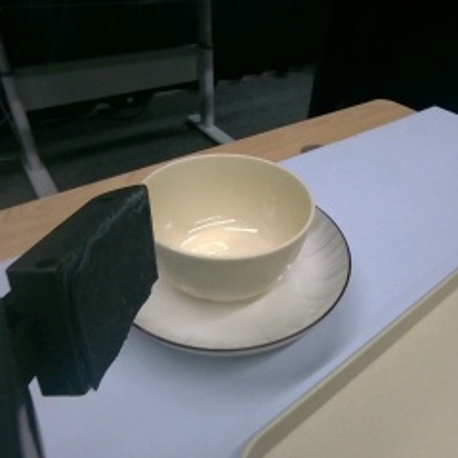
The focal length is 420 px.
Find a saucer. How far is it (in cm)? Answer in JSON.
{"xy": [254, 325], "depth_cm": 28.1}
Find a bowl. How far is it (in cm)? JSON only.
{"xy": [231, 203], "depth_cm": 34.1}
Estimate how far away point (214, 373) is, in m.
0.257
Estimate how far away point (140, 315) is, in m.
0.267
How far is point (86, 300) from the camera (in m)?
0.070
